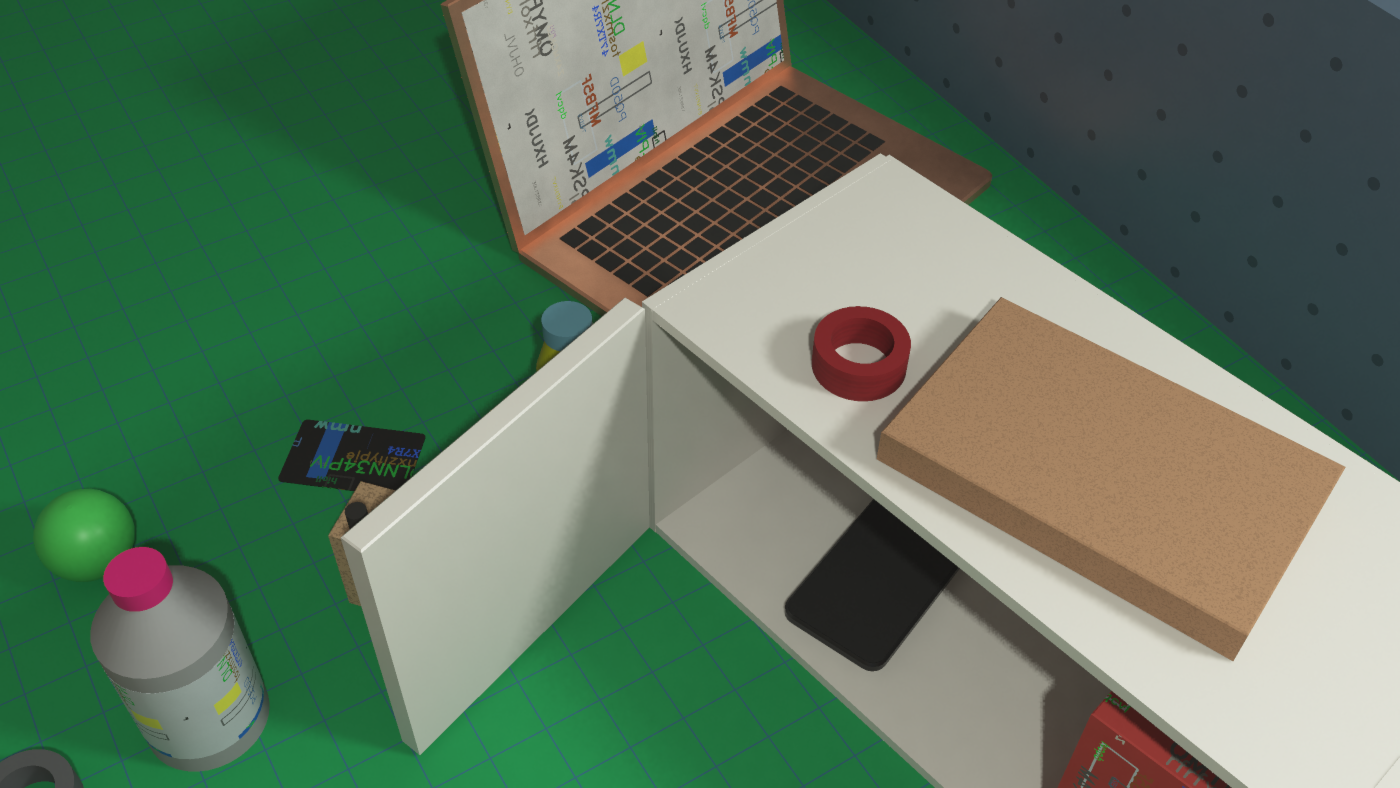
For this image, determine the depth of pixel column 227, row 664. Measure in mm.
738

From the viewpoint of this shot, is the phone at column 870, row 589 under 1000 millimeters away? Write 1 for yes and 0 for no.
1

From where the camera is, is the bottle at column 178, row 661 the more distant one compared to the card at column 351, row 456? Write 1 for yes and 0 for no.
0

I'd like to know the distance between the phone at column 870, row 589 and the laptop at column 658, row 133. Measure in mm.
445

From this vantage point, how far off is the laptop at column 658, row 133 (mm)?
1117

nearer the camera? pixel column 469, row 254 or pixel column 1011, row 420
pixel column 1011, row 420

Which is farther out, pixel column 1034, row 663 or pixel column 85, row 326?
pixel column 85, row 326

